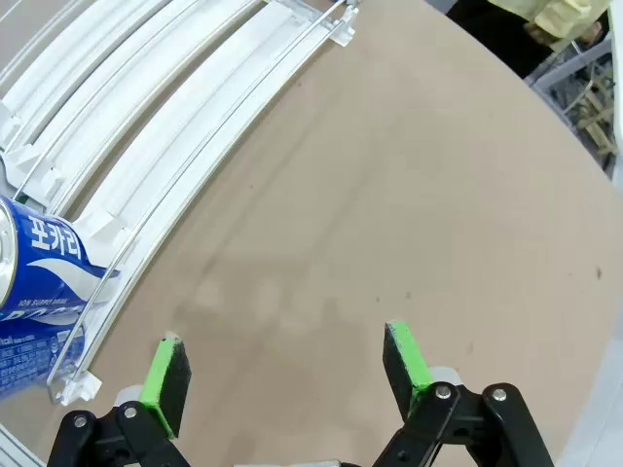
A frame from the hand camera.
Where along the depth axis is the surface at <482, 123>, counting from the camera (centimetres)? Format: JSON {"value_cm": 31.9}
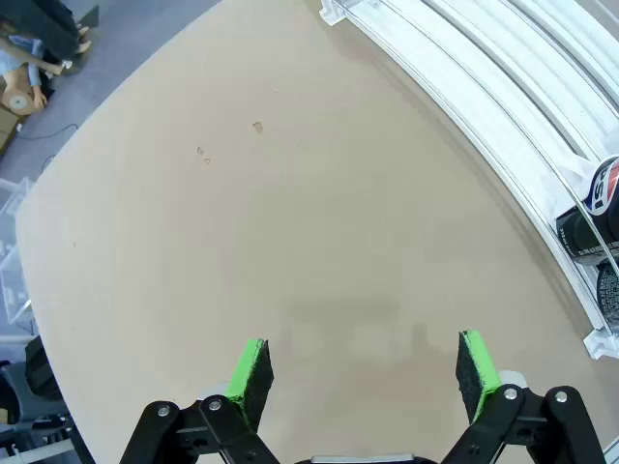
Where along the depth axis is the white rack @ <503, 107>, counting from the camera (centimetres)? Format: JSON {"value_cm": 22.6}
